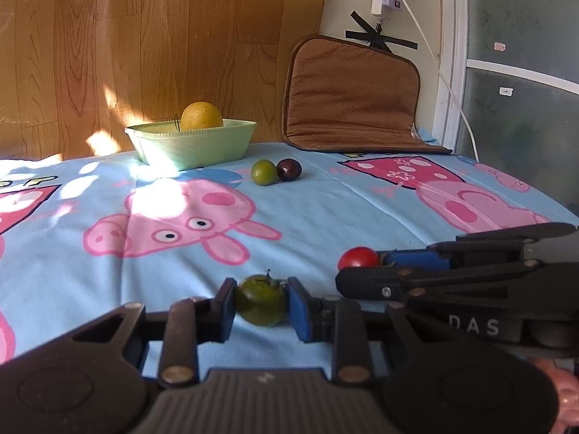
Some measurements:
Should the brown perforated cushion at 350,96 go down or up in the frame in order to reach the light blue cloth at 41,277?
down
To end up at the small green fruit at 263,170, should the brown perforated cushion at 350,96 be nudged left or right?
left
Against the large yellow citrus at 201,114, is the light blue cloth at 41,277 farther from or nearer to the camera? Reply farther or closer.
closer
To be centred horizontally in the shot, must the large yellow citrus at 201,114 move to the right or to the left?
right
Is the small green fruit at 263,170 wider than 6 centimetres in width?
no
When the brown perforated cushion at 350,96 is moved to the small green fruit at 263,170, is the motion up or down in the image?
down
